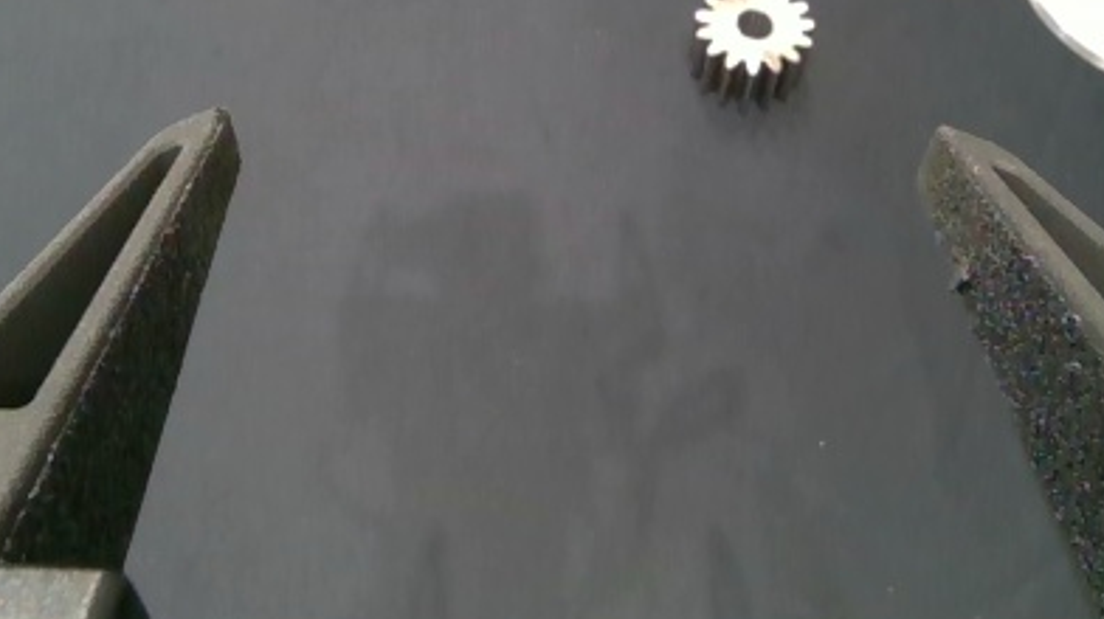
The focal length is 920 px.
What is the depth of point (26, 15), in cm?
46.4
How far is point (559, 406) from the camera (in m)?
0.359
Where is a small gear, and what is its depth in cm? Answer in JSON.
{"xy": [750, 40], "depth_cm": 40.6}
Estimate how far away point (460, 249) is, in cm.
39.2
